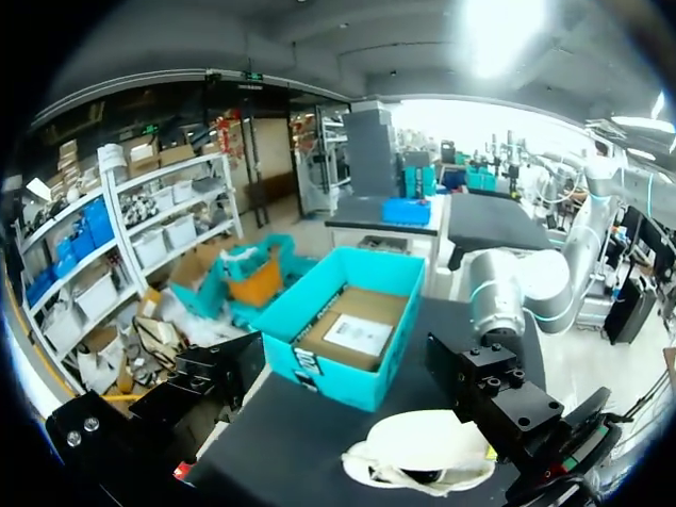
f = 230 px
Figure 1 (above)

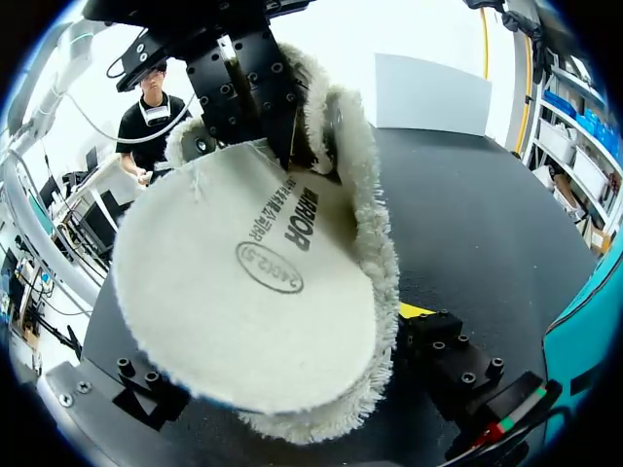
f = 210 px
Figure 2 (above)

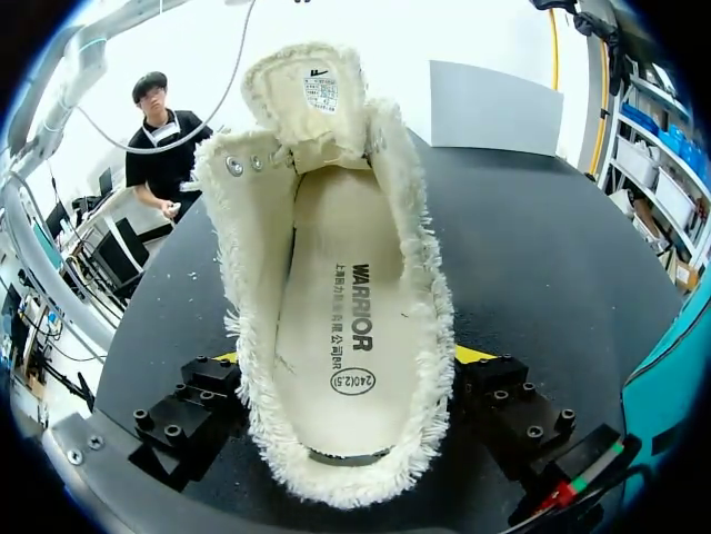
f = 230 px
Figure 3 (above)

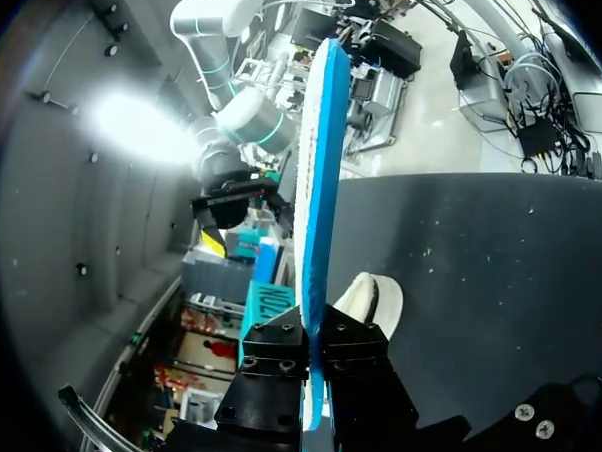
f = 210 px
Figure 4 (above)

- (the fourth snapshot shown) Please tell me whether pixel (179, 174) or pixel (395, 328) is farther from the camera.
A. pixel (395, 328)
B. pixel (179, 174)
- B
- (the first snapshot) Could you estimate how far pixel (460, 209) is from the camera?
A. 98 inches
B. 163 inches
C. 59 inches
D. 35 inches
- C
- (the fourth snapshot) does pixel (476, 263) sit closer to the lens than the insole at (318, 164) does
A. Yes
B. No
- B
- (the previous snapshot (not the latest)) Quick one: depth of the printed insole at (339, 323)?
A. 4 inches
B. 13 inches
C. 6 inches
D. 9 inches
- A
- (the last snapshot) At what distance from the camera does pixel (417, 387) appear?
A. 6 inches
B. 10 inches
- A
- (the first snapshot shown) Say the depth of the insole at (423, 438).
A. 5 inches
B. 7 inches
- B
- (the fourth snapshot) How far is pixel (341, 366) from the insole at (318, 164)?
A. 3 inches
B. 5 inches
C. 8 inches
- A
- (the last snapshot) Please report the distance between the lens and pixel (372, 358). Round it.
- 3 inches
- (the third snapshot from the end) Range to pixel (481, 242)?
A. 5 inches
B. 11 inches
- A
